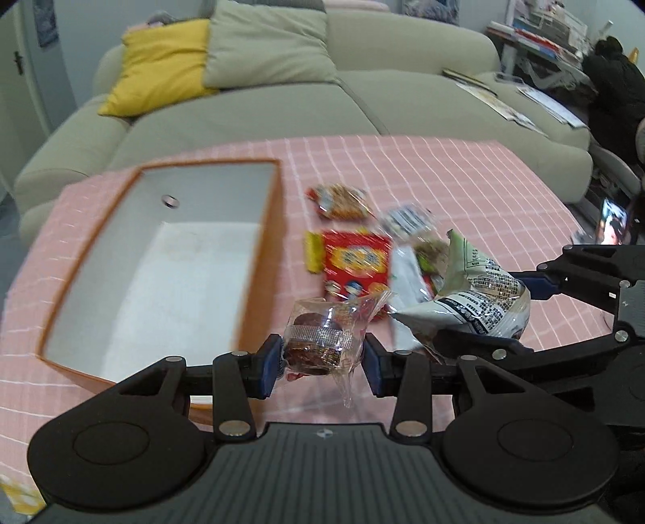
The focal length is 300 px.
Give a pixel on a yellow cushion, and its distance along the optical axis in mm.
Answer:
(161,65), 708 mm

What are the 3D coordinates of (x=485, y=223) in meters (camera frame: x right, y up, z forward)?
(0.272, 0.079, 0.453)

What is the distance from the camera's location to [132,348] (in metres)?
0.30

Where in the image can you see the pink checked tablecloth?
(464,181)

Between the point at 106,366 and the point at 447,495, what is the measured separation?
0.39 meters

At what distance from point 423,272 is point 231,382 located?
0.32 m

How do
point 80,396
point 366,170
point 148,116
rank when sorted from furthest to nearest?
point 148,116
point 366,170
point 80,396

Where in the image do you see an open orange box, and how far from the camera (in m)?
[258,258], 0.257 m

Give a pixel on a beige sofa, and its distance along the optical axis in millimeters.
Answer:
[383, 93], 807 millimeters

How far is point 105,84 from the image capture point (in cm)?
78.0

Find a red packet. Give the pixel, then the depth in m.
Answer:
(357, 262), 0.355 m

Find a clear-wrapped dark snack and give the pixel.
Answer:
(323,343)

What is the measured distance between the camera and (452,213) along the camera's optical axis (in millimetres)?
463

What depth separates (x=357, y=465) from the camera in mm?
48

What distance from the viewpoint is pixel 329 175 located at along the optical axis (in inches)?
20.07

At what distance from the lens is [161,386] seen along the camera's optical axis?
0.238 ft

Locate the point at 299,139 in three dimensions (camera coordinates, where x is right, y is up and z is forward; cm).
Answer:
(-5.2, 27.4, 59.0)

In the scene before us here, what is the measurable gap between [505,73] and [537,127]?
1.726 feet

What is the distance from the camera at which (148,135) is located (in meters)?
0.66

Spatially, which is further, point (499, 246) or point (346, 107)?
point (346, 107)

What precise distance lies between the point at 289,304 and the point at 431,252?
0.620 feet

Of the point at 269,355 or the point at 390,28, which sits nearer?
the point at 269,355

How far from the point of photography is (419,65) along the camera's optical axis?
105.6 centimetres
